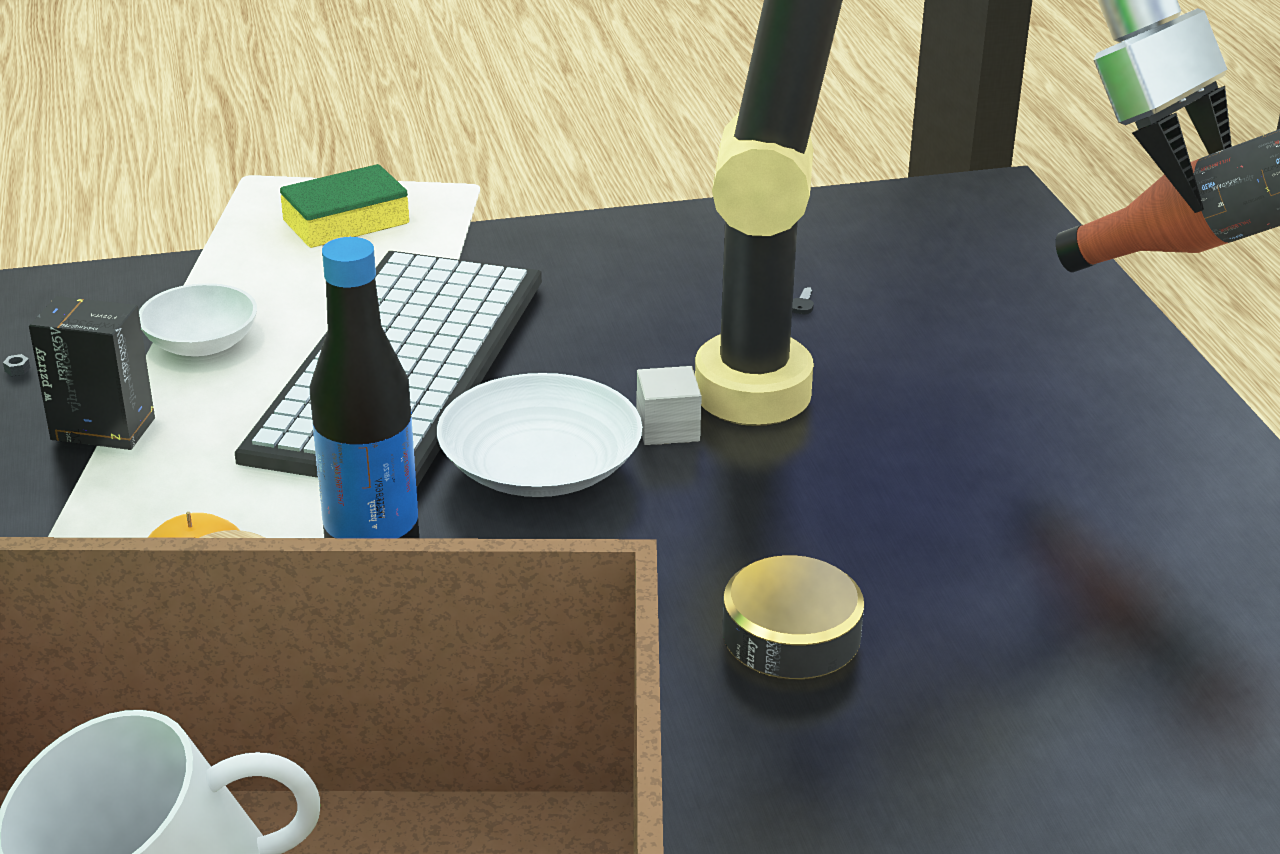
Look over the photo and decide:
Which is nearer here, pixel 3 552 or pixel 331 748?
pixel 3 552

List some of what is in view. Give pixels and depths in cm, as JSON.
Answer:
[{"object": "can", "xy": [792, 617], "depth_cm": 115.8}, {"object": "bottle", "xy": [1172, 223], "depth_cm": 129.3}]

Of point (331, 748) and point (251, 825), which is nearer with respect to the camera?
point (251, 825)

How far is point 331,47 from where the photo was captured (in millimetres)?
3863

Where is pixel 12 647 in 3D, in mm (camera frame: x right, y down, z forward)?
(-330, 116, 1020)

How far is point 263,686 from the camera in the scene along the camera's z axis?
103.5 centimetres

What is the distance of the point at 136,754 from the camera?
873 mm

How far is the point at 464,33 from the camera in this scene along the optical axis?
392.9cm

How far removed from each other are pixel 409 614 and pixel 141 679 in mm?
152

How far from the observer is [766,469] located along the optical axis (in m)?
1.349

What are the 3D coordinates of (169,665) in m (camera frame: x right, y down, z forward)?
(-0.249, 0.126, 1.027)

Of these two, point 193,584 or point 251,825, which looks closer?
point 251,825

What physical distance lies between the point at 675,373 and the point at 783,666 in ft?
0.962

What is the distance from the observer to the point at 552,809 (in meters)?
1.068

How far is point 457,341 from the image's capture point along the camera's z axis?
1456 mm

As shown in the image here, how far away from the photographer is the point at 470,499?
4.316ft

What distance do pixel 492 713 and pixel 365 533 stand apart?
0.641 feet

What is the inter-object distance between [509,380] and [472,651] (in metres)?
0.392
